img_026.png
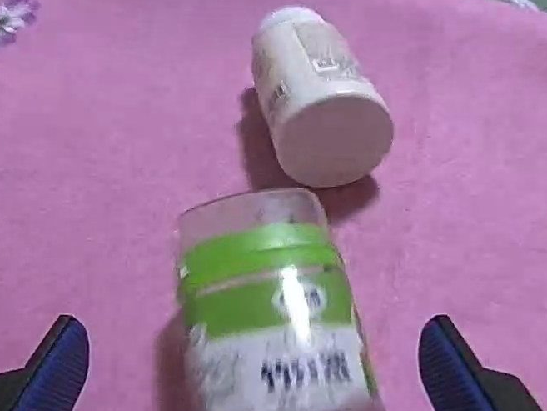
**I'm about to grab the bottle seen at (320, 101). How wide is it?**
around 4 cm

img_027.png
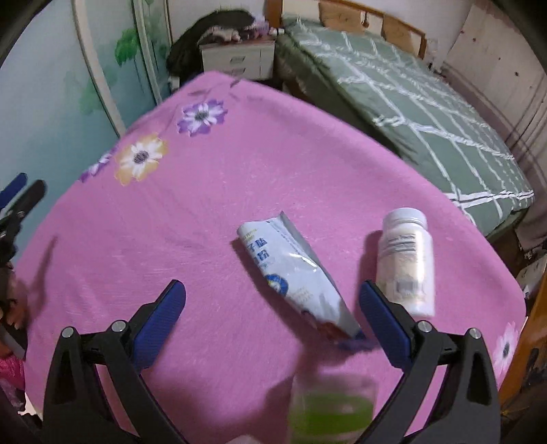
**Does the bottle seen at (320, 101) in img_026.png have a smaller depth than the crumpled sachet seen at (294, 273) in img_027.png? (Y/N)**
N

